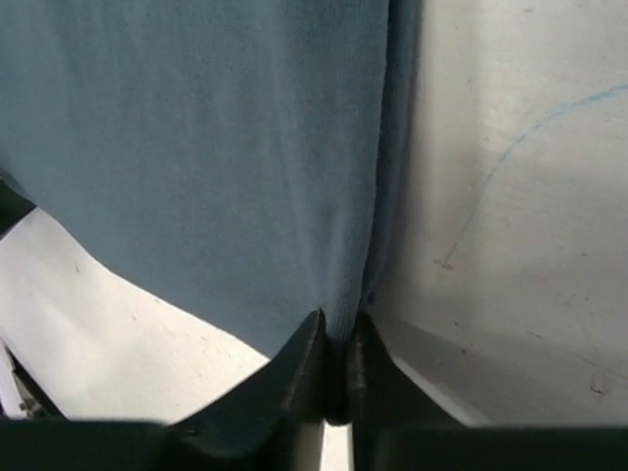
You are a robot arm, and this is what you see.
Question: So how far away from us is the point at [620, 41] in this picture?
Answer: About 83 millimetres.

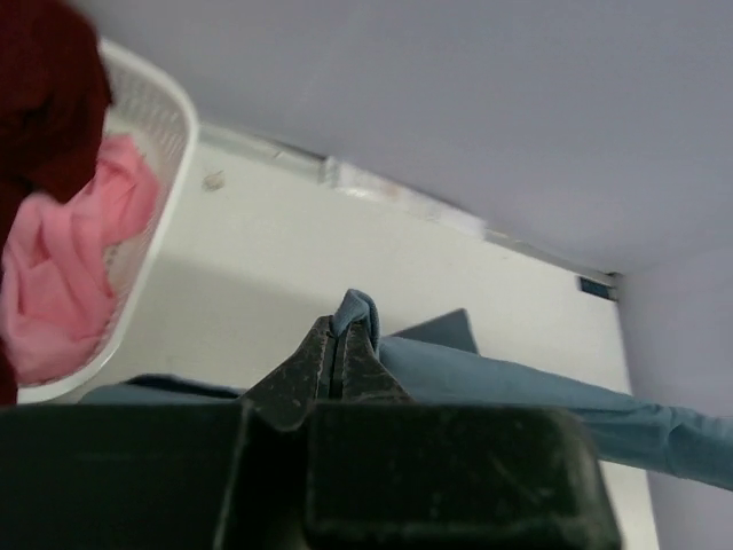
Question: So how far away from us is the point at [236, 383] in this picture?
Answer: About 504 millimetres.

